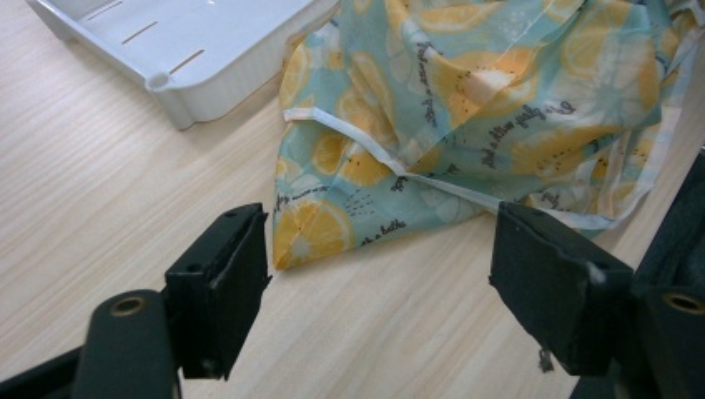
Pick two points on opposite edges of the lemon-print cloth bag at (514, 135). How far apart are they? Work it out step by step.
Physical size: about 21.7 cm
Opposite edges: (285, 135), (670, 135)
Apparent size = 670 - 285 = 385 px
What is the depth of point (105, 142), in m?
0.24
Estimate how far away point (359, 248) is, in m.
0.20
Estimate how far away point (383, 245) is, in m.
0.20
